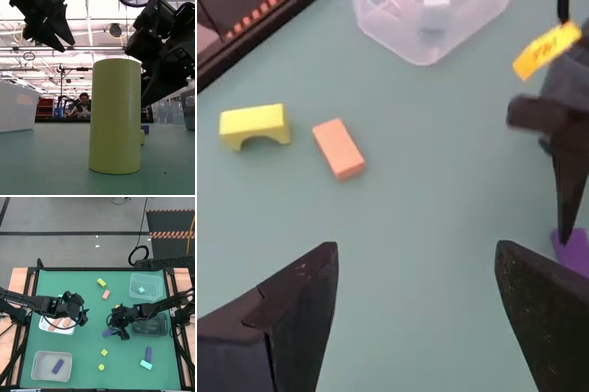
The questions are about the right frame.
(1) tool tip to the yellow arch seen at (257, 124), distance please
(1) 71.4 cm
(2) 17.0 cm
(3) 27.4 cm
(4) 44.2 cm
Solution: (3)
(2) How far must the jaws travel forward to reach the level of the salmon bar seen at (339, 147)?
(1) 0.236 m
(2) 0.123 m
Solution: (1)
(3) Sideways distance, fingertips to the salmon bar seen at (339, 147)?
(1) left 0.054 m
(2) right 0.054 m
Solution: (1)
